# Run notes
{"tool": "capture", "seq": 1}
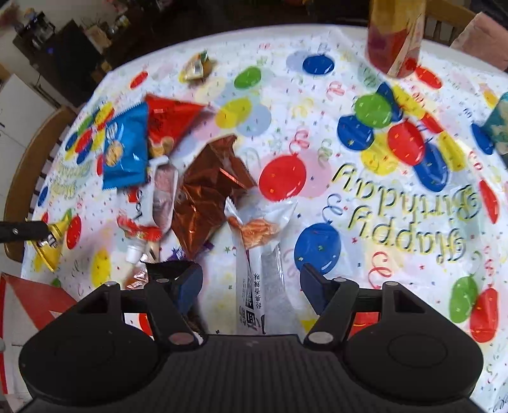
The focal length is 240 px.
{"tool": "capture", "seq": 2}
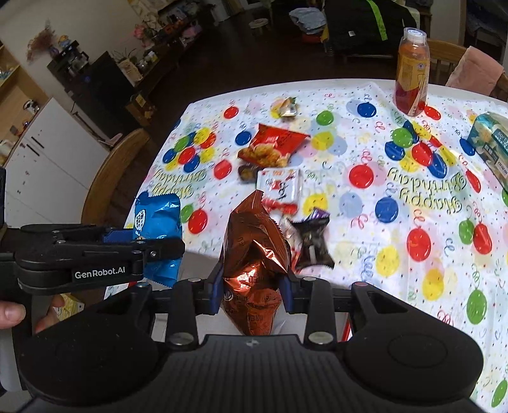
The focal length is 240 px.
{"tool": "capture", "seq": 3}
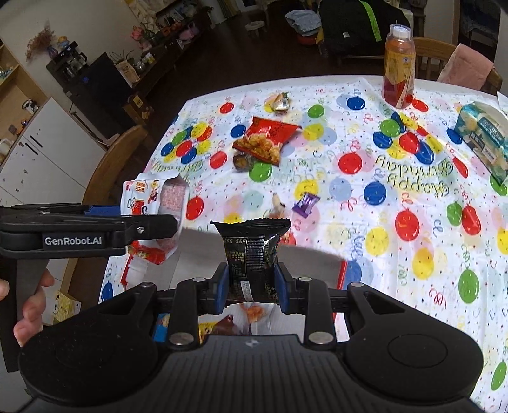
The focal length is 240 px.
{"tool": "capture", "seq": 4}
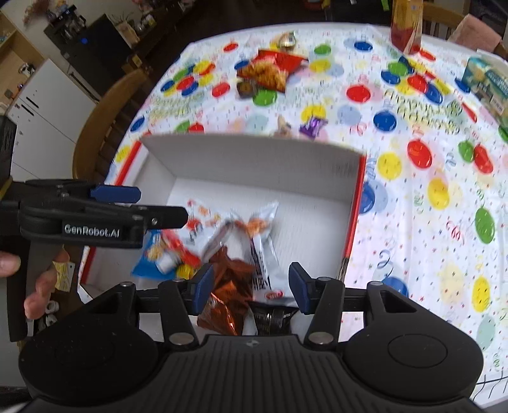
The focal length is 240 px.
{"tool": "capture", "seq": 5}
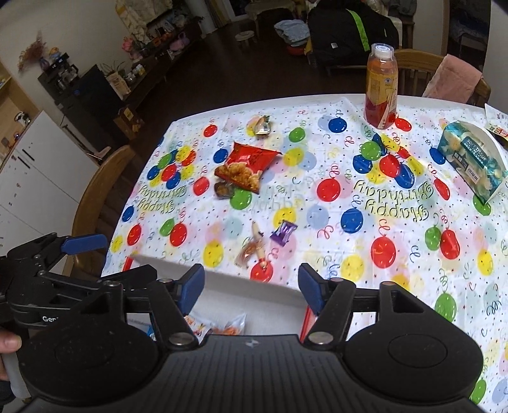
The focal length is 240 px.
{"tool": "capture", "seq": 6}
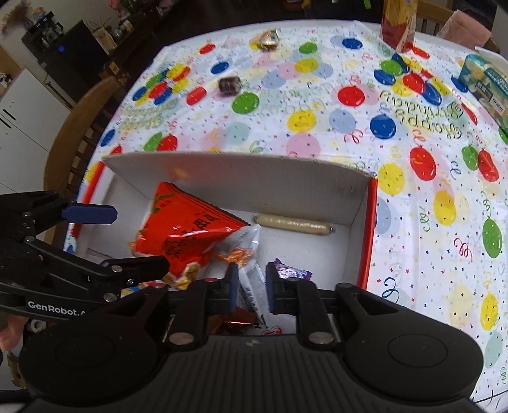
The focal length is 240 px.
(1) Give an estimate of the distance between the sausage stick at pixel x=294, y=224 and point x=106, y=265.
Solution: approx. 18.9 cm
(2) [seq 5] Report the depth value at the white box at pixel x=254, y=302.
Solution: approx. 34.9 cm
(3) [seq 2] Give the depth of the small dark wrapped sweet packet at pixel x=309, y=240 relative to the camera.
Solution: approx. 31.8 cm
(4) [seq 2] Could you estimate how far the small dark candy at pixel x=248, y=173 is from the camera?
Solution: approx. 41.1 cm
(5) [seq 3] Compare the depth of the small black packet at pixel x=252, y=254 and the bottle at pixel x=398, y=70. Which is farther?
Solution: the bottle
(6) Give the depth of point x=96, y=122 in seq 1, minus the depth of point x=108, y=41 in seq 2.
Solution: -147.1 cm
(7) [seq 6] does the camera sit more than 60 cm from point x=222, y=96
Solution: nope
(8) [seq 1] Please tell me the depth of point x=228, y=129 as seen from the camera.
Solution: approx. 25.6 cm
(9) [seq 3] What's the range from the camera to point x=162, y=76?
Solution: approx. 262.7 cm
